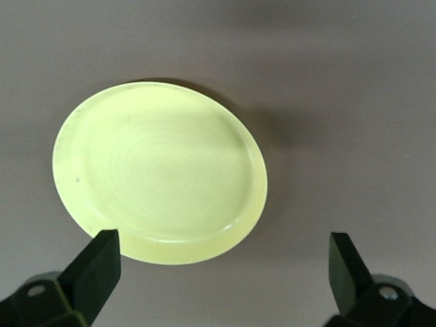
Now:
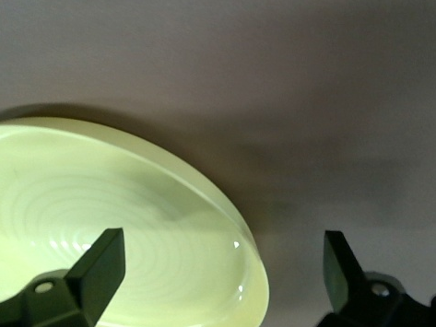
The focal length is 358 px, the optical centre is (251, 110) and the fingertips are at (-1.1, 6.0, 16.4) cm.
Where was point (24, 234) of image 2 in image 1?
[115, 162]
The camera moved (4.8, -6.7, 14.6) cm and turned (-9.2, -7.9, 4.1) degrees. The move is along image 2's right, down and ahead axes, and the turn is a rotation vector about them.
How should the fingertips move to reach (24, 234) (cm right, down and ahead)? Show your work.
Match in image 1: (115, 162)
Lens distortion: small
Corrected for the turn = (115, 162) rotated by (9.2, 7.9, -4.1) degrees = (172, 111)
Shift in x = 172 − 24 = 148 px
Pixels from centre = 172 − 251 = -79 px
Depth = (focal length × move right − pixels from centre × move ahead) ÷ shift = (358 × 4.8 − (-79) × 14.6) ÷ 148 = (1718.4 − (-1153.4)) ÷ 148 = 2871.8 ÷ 148 = 19.4 cm
Right of the camera ≈ -12.5 cm
Down from the camera ≈ 6.8 cm
From the fingertips = (right, down, depth) − fingertips = (-12.5, 6.8, 19.4) − (-1.1, 6.0, 16.4) = (-11.4, 0.8, 3.0) cm
If I closed now, would that point be between the fingertips? no
